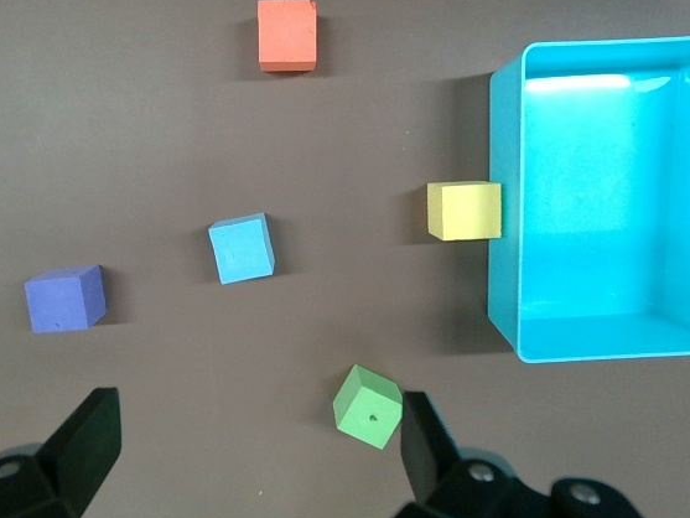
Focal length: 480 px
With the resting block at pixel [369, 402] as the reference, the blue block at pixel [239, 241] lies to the left in the picture.
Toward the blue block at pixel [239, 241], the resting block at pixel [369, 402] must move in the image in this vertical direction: up.
